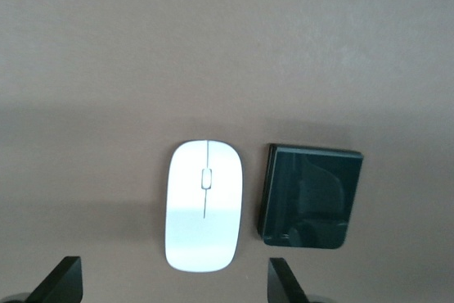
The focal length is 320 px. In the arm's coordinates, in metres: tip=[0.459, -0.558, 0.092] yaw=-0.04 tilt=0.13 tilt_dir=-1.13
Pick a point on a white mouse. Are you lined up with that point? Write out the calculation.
White mouse: at (203, 205)
Where the gripper would land: (174, 218)
Offset right in the picture: about 0.022 m
Offset up in the picture: about 0.010 m
Picture right, in the arm's axes = (cos(yaw), sin(yaw)) = (cos(-0.04), sin(-0.04)) = (0.999, -0.040)
Picture up, in the arm's axes = (-sin(yaw), cos(yaw)) = (0.040, 0.999)
Move = offset right * picture right + offset up * picture up = 0.022 * (0.999, -0.040) + 0.010 * (0.040, 0.999) = (0.022, 0.009) m
Target = tip + move = (0.459, -0.558) + (0.022, 0.009) = (0.481, -0.549) m
Length of the move = sqrt(0.022^2 + 0.009^2) = 0.024 m
Lined up (within 0.02 m)? 0.024 >= 0.02, so no
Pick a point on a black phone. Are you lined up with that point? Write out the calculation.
Black phone: at (312, 196)
Where the gripper would land: (174, 218)
Offset right in the picture: about 0.110 m
Offset up in the picture: about 0.009 m
Picture right, in the arm's axes = (cos(yaw), sin(yaw)) = (cos(-0.04), sin(-0.04)) = (0.999, -0.040)
Picture up, in the arm's axes = (-sin(yaw), cos(yaw)) = (0.040, 0.999)
Move = offset right * picture right + offset up * picture up = 0.110 * (0.999, -0.040) + 0.009 * (0.040, 0.999) = (0.110, 0.005) m
Target = tip + move = (0.459, -0.558) + (0.110, 0.005) = (0.569, -0.553) m
Length of the move = sqrt(0.110^2 + 0.005^2) = 0.110 m
Lined up (within 0.02 m)? 0.110 >= 0.02, so no
